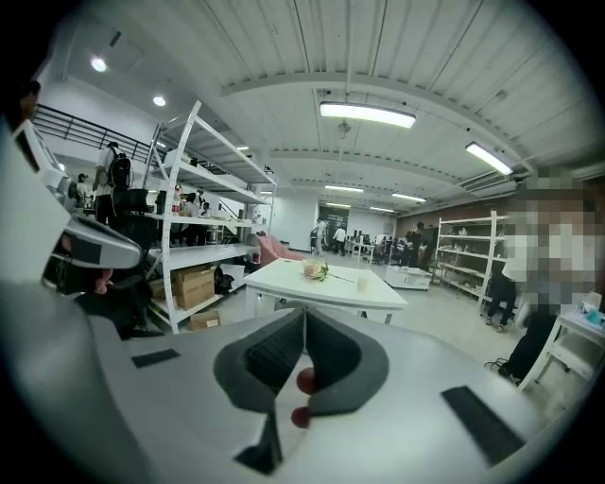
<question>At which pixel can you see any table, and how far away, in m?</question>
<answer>x=331, y=286, 0.74 metres</answer>
